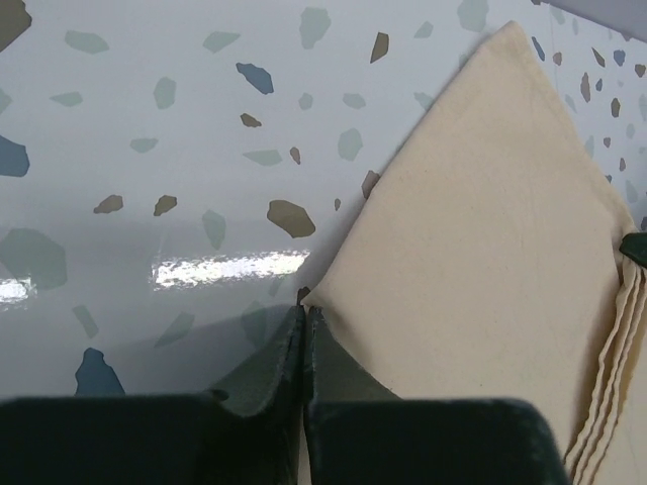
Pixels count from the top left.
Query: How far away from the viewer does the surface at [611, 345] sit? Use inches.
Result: approx. 10.2 inches
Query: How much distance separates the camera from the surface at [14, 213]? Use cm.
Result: approx. 11.1 centimetres
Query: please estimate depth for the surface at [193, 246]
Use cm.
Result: approx. 13.5 centimetres
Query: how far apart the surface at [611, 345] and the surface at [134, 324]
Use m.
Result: approx. 0.286 metres
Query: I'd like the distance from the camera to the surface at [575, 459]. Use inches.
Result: approx. 9.2 inches
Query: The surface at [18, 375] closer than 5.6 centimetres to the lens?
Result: no
